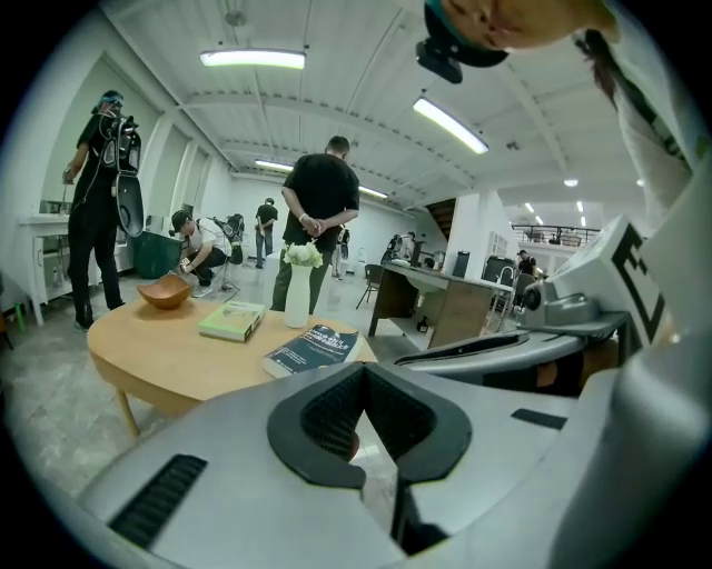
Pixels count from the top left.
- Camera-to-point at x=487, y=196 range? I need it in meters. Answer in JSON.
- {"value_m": 2.53}
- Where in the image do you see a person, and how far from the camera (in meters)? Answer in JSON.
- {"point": [319, 227], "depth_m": 1.00}
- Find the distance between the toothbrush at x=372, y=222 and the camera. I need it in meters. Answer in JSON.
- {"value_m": null}
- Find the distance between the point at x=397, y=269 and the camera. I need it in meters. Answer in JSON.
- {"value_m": 1.26}
